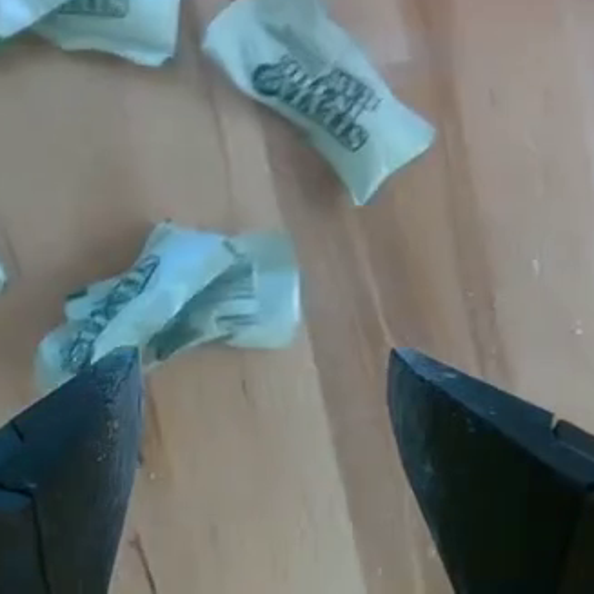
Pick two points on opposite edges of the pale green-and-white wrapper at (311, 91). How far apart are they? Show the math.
Real span ≈ 2.8 cm
Edges: (284, 116), (360, 49)
Span in the image = √((360 - 284)² + (116 - 49)²) = 101 px
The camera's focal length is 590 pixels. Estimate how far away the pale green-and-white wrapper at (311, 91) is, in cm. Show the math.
Depth = focal length · real span / span in the image = 590 · 2.8 / 101 = 16.4 cm
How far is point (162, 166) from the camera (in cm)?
15.5
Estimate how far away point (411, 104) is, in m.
0.16
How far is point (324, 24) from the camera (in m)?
0.15
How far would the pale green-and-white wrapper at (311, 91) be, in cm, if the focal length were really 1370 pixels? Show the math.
Depth = focal length · real span / span in the image = 1370 · 2.8 / 101 = 38.0 cm
